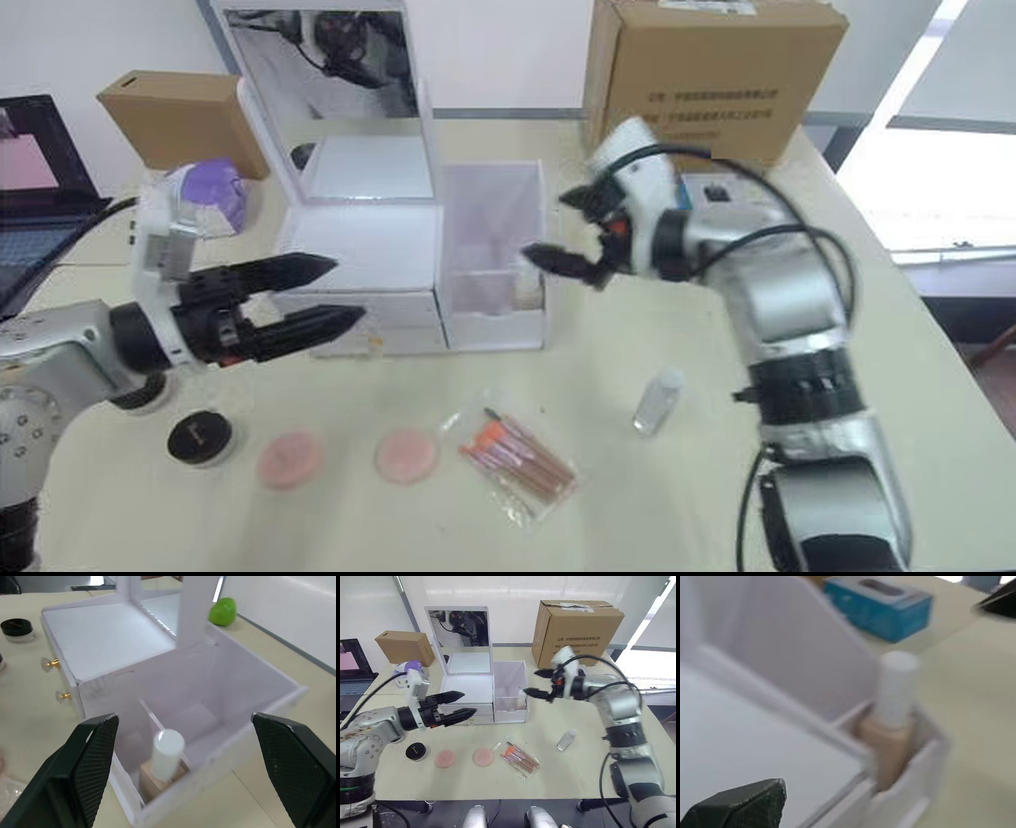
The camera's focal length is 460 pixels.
The depth of the blue box near (874, 599) is 22.0 in.
The depth of the point at (853, 614) is 23.0 in.
The depth of the point at (870, 618) is 22.5 in.
The depth of the point at (886, 748) is 11.3 in.
The depth of the point at (683, 664) is 9.6 in.
